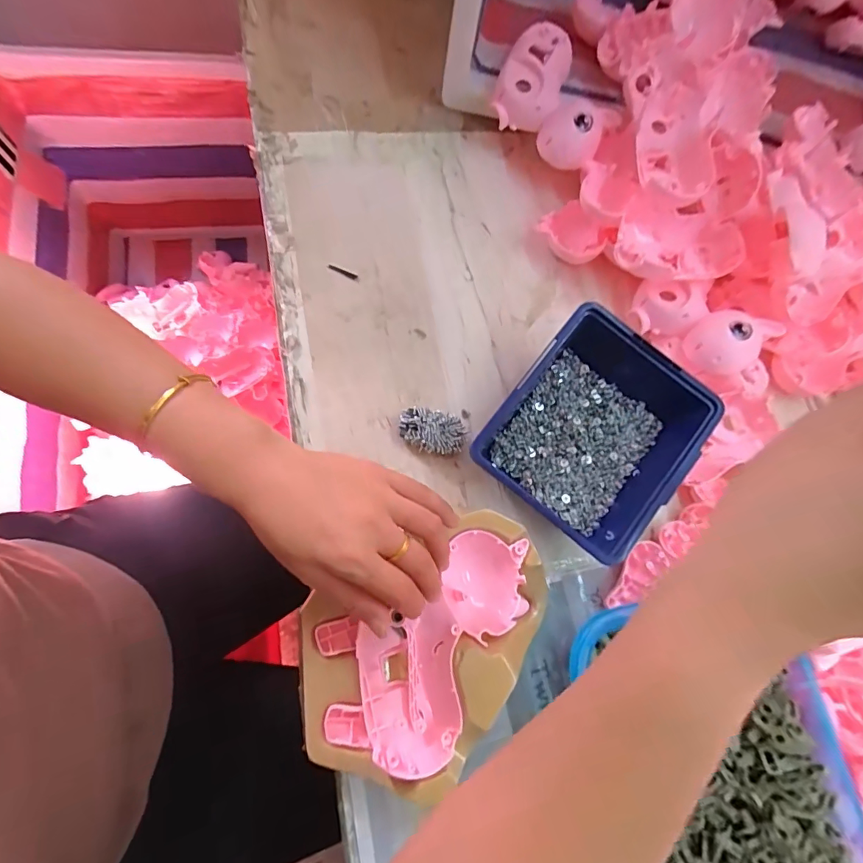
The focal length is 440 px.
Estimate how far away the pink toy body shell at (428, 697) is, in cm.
31.1
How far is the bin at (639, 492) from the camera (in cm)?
36.7
